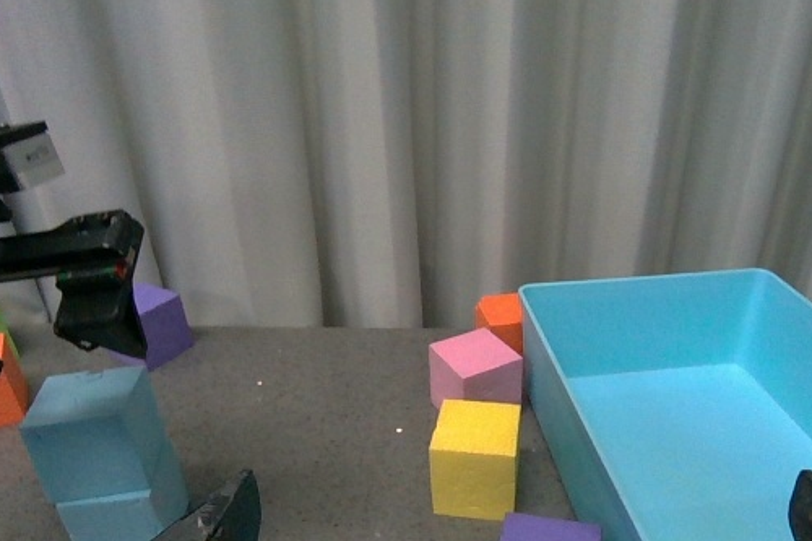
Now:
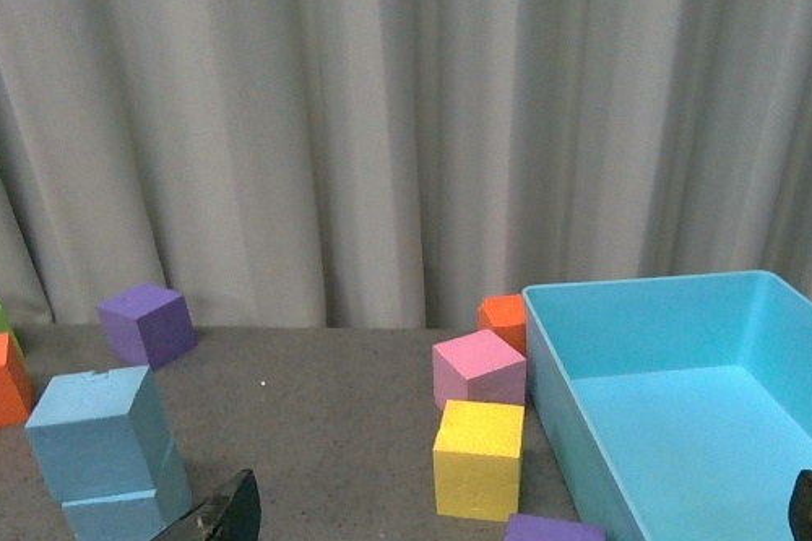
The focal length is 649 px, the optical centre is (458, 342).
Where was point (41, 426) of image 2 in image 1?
[36, 427]
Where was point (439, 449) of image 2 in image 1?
[435, 448]
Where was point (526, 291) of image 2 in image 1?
[523, 290]
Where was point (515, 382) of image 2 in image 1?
[511, 381]
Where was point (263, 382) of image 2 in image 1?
[260, 382]
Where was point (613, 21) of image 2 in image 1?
[608, 20]
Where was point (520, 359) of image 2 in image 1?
[516, 358]
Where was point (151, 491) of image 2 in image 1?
[147, 491]
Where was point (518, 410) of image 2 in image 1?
[514, 408]
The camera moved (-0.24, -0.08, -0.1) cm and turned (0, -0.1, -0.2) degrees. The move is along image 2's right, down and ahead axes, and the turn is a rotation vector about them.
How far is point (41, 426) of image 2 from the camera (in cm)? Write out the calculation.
Same point in image 1: (36, 427)
Lens distortion: small
Without the rotation = (36, 427) rotated by (0, 0.1, 0.2) degrees = (37, 425)
Disparity in x = 37 − 41 = -4 px, too small to triangulate
Estimated depth ≈ 36.6 cm
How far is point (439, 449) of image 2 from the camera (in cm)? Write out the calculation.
Same point in image 1: (435, 448)
Lens distortion: small
Without the rotation = (435, 448) rotated by (0, 0.1, 0.2) degrees = (436, 448)
Disparity in x = 436 − 439 = -3 px, too small to triangulate
Estimated depth ≈ 43.4 cm
